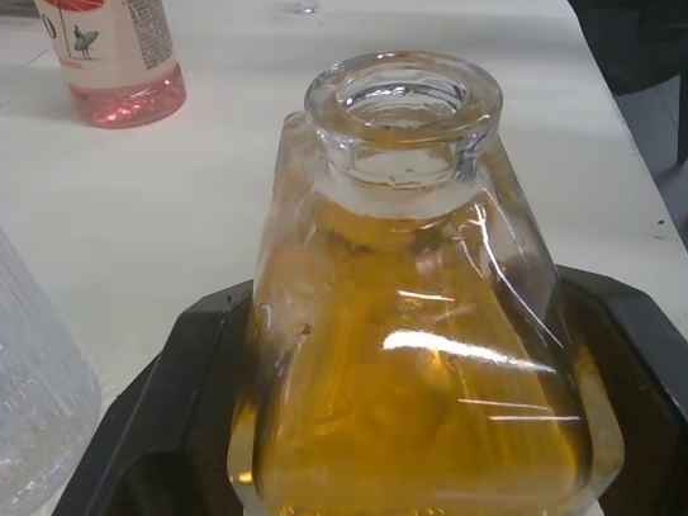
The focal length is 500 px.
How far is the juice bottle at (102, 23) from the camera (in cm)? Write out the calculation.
Physical size ≈ 5.8 cm
Opposite edges: (51, 38), (162, 8)
Size in pixels = √((162 − 51)² + (38 − 8)²) = 115 px
Depth = focal length × physical size / size in pixels = 500 × 5.8 / 115 = 25.2 cm
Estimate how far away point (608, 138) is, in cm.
26.6
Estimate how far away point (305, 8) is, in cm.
41.7
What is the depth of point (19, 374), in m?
0.118
